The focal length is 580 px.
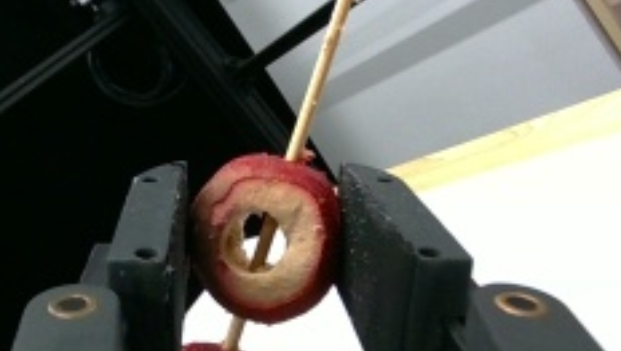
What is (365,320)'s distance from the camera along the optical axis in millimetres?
91

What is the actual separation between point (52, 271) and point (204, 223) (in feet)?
4.70

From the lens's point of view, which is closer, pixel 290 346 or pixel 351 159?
pixel 290 346

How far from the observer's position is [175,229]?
0.09 m

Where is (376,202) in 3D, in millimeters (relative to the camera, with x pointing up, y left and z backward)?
(-4, -9, -90)

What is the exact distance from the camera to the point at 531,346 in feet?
0.21

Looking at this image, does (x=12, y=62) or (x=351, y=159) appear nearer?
(x=12, y=62)

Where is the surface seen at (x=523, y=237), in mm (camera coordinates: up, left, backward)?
(-35, -117, -347)

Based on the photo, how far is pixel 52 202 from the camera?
1.40 metres

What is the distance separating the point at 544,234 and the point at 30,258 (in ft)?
4.25

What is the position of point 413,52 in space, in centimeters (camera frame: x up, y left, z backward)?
(34.1, -27.7, -167.5)

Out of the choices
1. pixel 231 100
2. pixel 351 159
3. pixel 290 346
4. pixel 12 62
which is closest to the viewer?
pixel 290 346

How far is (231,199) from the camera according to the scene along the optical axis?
9.8cm

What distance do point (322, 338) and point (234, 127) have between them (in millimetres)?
1353

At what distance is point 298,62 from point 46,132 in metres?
0.83

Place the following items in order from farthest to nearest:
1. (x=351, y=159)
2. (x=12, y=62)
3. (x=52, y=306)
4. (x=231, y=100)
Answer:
(x=351, y=159), (x=231, y=100), (x=12, y=62), (x=52, y=306)

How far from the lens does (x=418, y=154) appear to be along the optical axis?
1858 mm

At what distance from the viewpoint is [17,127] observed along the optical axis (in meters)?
1.36

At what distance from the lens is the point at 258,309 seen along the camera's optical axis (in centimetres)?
9.4

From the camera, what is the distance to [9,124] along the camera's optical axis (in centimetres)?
134.9

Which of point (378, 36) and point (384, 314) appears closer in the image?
point (384, 314)

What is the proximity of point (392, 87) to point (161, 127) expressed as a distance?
68.5 centimetres
